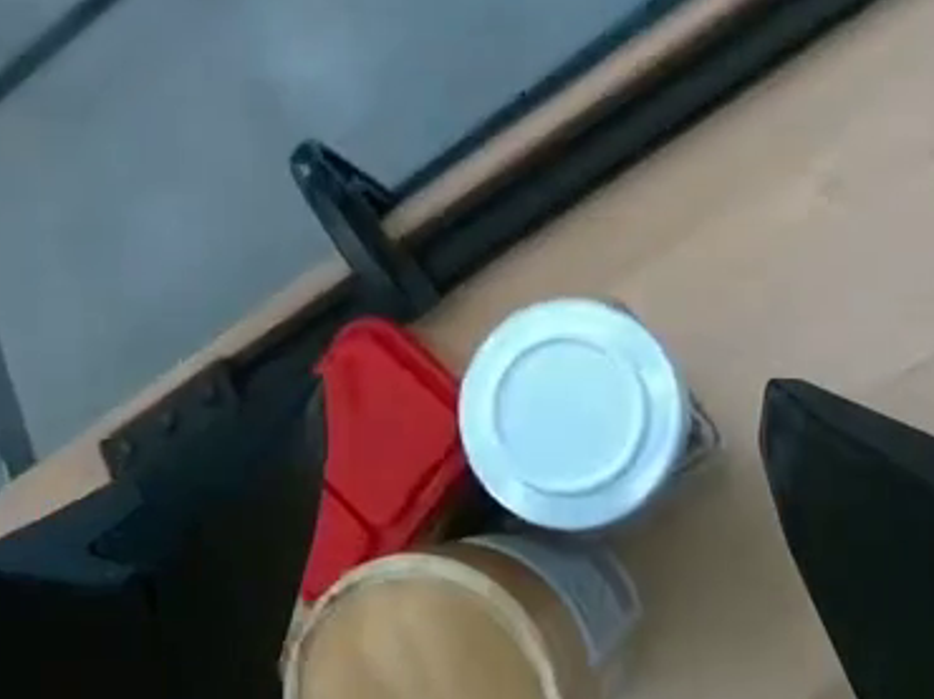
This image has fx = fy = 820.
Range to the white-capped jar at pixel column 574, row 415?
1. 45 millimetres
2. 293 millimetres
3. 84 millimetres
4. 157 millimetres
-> 4
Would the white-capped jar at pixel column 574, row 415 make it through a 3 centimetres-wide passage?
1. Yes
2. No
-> 2
